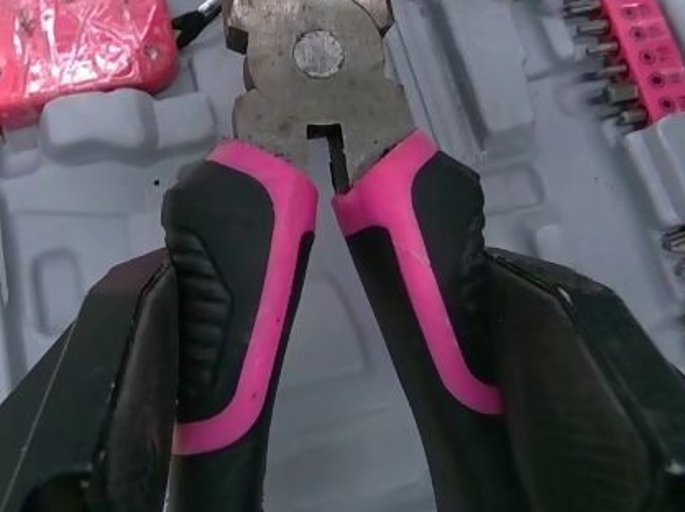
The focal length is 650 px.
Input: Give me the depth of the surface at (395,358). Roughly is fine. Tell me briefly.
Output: It's 0.09 m away.
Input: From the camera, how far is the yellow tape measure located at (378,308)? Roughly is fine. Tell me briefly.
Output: I can't tell, because I don't see any yellow tape measure.
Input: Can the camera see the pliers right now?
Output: Yes.
